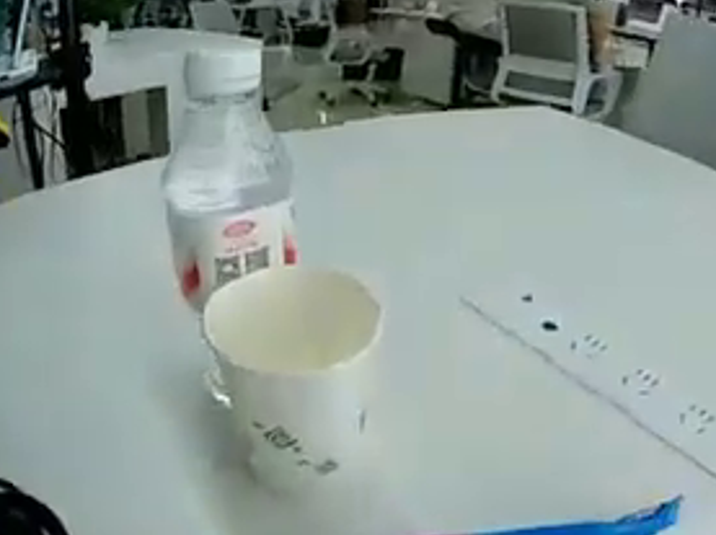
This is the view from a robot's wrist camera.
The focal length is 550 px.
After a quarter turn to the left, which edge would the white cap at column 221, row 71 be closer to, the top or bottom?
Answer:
bottom
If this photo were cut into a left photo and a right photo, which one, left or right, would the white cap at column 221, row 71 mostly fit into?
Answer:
left
